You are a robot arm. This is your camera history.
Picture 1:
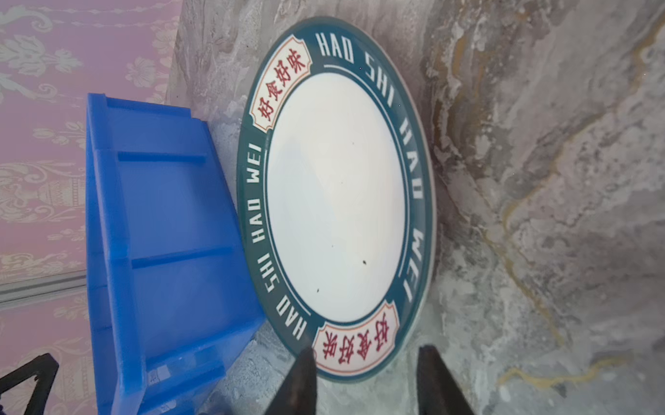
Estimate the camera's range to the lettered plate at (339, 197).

183 millimetres

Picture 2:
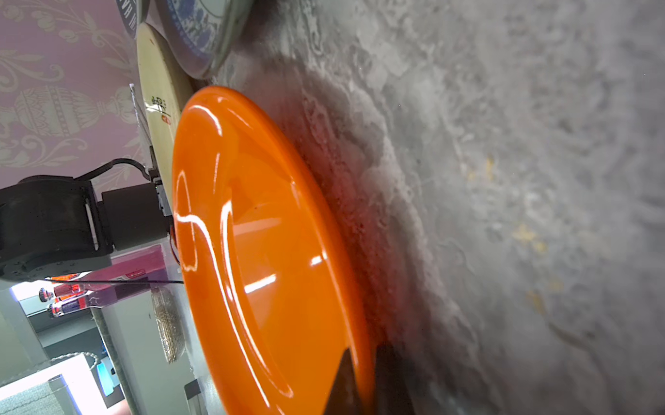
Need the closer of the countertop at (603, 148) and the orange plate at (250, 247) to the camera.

The countertop

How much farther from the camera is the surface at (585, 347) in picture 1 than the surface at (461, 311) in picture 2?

28 millimetres

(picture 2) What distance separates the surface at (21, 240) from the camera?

314 millimetres

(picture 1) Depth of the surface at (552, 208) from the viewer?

100 millimetres

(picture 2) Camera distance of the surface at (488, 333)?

65 millimetres

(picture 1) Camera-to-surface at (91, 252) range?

477 millimetres

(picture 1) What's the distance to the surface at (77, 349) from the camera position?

827 millimetres

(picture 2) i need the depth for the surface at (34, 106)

551 millimetres

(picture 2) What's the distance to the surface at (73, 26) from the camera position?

521 millimetres

